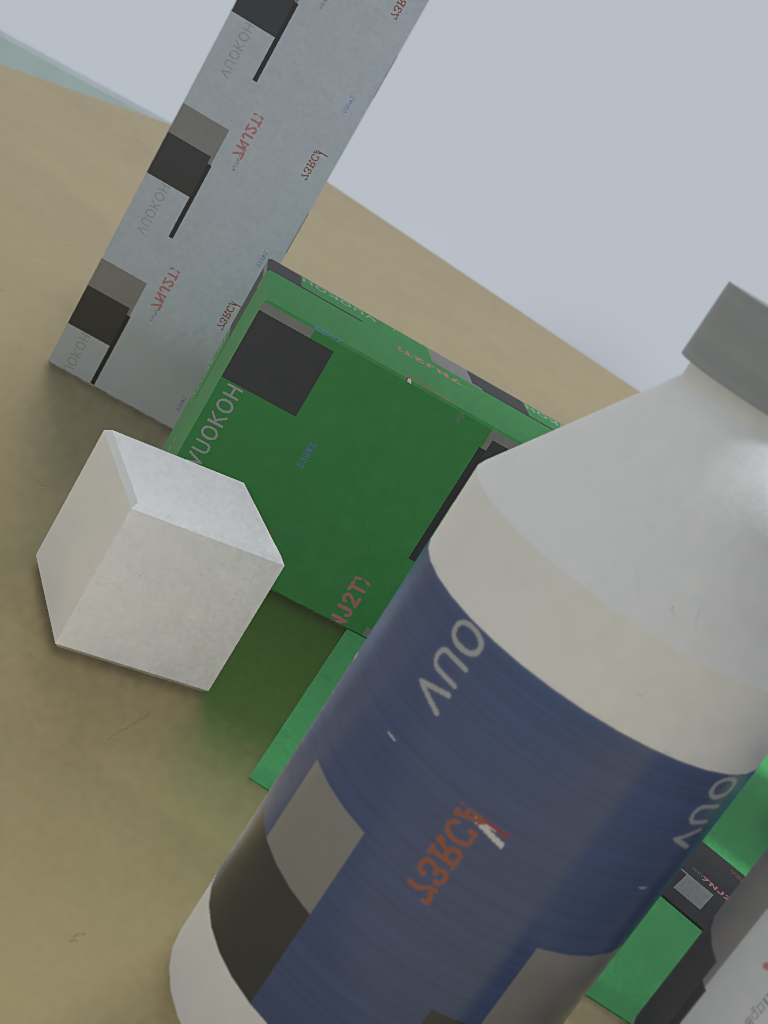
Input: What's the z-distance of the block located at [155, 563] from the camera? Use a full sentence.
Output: Relative to the camera, the block located at [155, 563] sits at a depth of 12.6 inches.
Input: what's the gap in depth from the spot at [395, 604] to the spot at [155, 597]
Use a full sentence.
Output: From the viewpoint, the spot at [155, 597] is farther than the spot at [395, 604] by approximately 3.8 inches.
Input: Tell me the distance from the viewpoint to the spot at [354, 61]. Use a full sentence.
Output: The camera is separated from the spot at [354, 61] by 18.2 inches.
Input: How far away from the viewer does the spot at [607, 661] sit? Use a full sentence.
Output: Along the camera's viewing axis, the spot at [607, 661] is 7.9 inches out.
